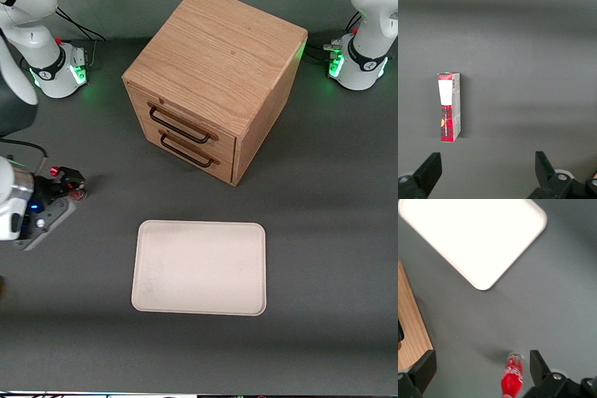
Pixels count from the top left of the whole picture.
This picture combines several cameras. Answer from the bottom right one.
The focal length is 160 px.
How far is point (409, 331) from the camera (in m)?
0.489
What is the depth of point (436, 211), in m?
0.471
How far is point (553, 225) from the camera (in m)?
0.406
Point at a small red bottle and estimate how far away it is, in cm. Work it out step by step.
Pixel: (513, 377)
Edge pixels: (502, 374), (522, 375)
Apparent span = √((522 - 502)² + (375 - 374)²) = 20 px
True span ≈ 5.1 cm
Depth = focal length × true span / apparent span = 160 × 5.1 / 20 = 40.8 cm
